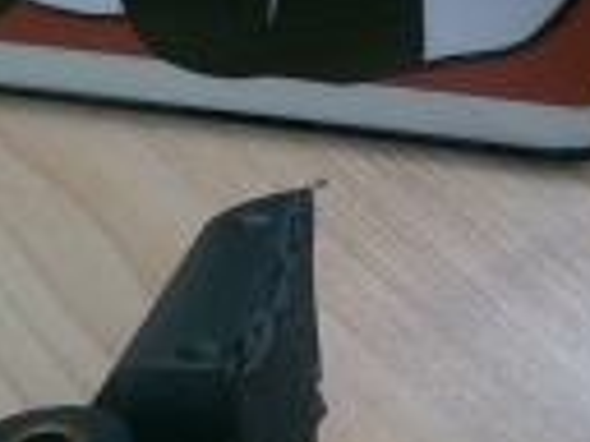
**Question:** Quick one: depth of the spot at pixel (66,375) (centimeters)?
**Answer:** Maybe 18.1 cm.

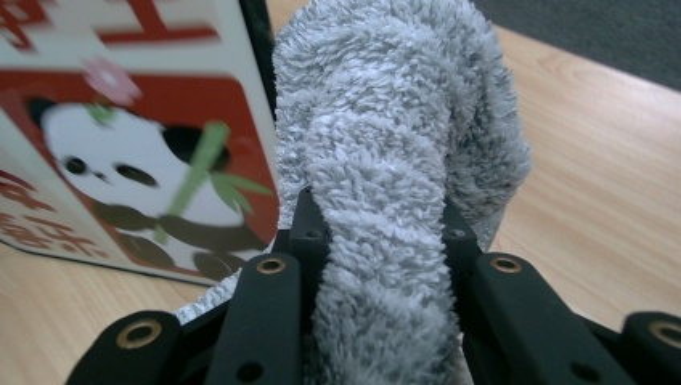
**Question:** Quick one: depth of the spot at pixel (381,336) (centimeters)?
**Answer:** Maybe 7.1 cm.

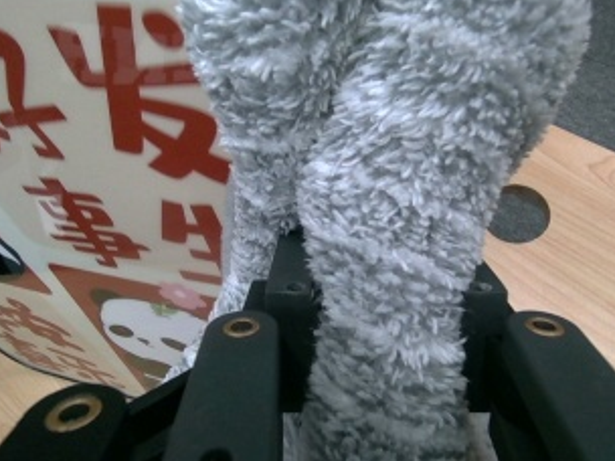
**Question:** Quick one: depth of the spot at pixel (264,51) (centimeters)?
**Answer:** Maybe 7.6 cm.

